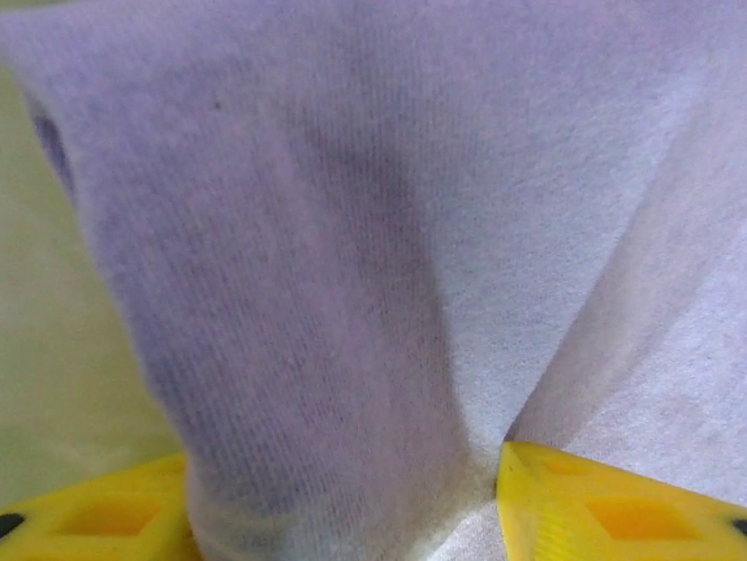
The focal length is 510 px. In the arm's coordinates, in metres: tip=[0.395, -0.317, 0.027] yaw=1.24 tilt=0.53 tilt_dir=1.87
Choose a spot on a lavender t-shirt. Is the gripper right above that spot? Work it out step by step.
Lavender t-shirt: pixel (406, 223)
Going straight down, the gripper lands at: (372, 434)
Error right in the image ≈ 0.008 m
Error up in the image ≈ 0.039 m
Image right, in the arm's axes = (cos(yaw), sin(yaw)) = (cos(1.24), sin(1.24)) = (0.325, 0.946)
Image up, in the arm's axes = (-sin(yaw), cos(yaw)) = (-0.946, 0.325)
Move = error right * image right + error up * image up = 0.008 * (0.325, 0.946) + 0.039 * (-0.946, 0.325) = (-0.034, 0.020) m
Goal = tip + move = (0.395, -0.317) + (-0.034, 0.020) = (0.361, -0.297) m
Distance to move = sqrt((-0.034)^2 + 0.020^2) = 0.039 m
Lined up (within 0.02 m)? 0.039 >= 0.02, so no
